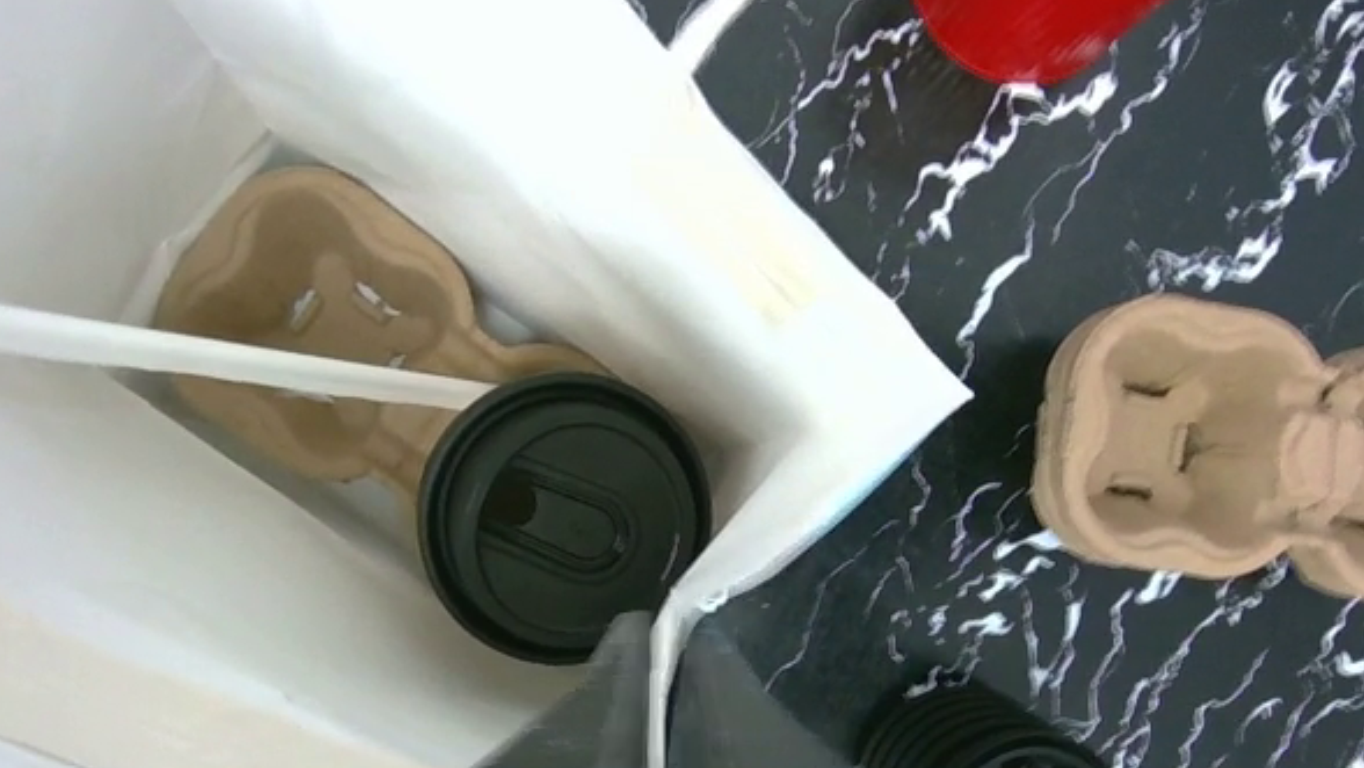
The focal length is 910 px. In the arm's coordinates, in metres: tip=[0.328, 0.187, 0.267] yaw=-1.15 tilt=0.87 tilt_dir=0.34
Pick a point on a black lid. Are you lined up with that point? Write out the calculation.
Black lid: at (562, 523)
Where the gripper would land if lowered straight down: (636, 578)
Error right in the image ≈ -0.022 m
Error up in the image ≈ 0.017 m
Image right, in the arm's axes = (cos(yaw), sin(yaw)) = (cos(-1.15), sin(-1.15)) = (0.408, -0.913)
Image up, in the arm's axes = (-sin(yaw), cos(yaw)) = (0.913, 0.408)
Move = error right × image right + error up × image up = -0.022 × (0.408, -0.913) + 0.017 × (0.913, 0.408) = (0.007, 0.027) m
Goal = tip + move = (0.328, 0.187) + (0.007, 0.027) = (0.335, 0.214) m
Distance to move = √(0.007² + 0.027²) = 0.028 m
Lined up (within 0.02 m)? 0.028 ≥ 0.02, so no
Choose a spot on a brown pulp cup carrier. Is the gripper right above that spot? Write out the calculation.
Brown pulp cup carrier: at (1207, 448)
Where the gripper would land if lowered straight down: (636, 578)
Error right in the image ≈ 0.250 m
Error up in the image ≈ 0.045 m
Image right, in the arm's axes = (cos(yaw), sin(yaw)) = (cos(-1.15), sin(-1.15)) = (0.408, -0.913)
Image up, in the arm's axes = (-sin(yaw), cos(yaw)) = (0.913, 0.408)
Move = error right × image right + error up × image up = 0.250 × (0.408, -0.913) + 0.045 × (0.913, 0.408) = (0.143, -0.210) m
Goal = tip + move = (0.328, 0.187) + (0.143, -0.210) = (0.471, -0.023) m
Distance to move = √(0.143² + (-0.210)²) = 0.254 m
Lined up (within 0.02 m)? 0.254 ≥ 0.02, so no
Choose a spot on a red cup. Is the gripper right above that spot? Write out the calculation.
Red cup: at (1017, 12)
Where the gripper would land if lowered straight down: (636, 578)
Error right in the image ≈ 0.157 m
Error up in the image ≈ 0.218 m
Image right, in the arm's axes = (cos(yaw), sin(yaw)) = (cos(-1.15), sin(-1.15)) = (0.408, -0.913)
Image up, in the arm's axes = (-sin(yaw), cos(yaw)) = (0.913, 0.408)
Move = error right × image right + error up × image up = 0.157 × (0.408, -0.913) + 0.218 × (0.913, 0.408) = (0.263, -0.054) m
Goal = tip + move = (0.328, 0.187) + (0.263, -0.054) = (0.591, 0.133) m
Distance to move = √(0.263² + (-0.054)²) = 0.268 m
Lined up (within 0.02 m)? 0.268 ≥ 0.02, so no
